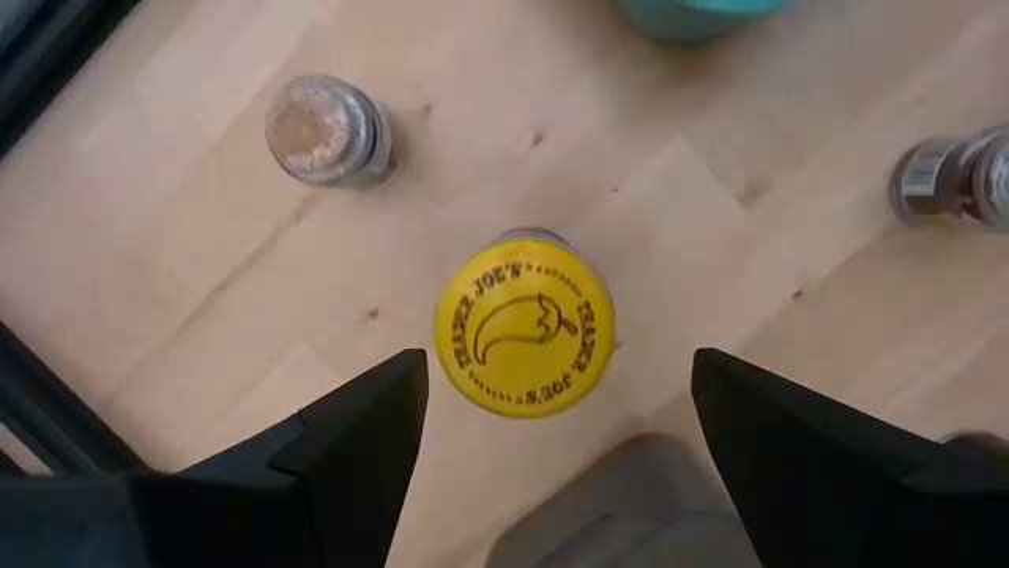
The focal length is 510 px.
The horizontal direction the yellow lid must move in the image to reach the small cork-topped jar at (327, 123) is left.
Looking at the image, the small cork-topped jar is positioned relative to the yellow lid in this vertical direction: up.
